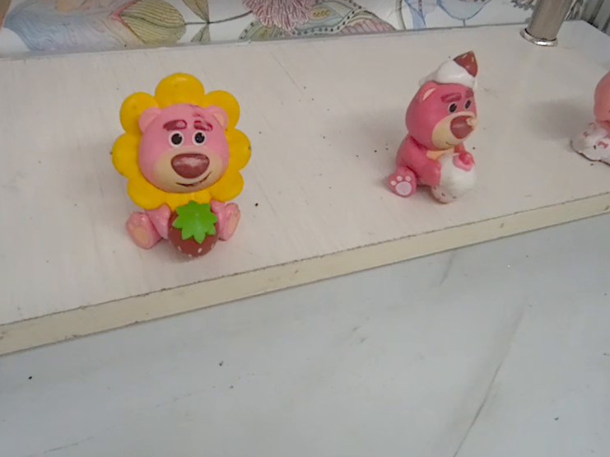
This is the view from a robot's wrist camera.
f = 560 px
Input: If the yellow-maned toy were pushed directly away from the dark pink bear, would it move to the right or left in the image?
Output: left
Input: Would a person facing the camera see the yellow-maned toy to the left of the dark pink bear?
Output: no
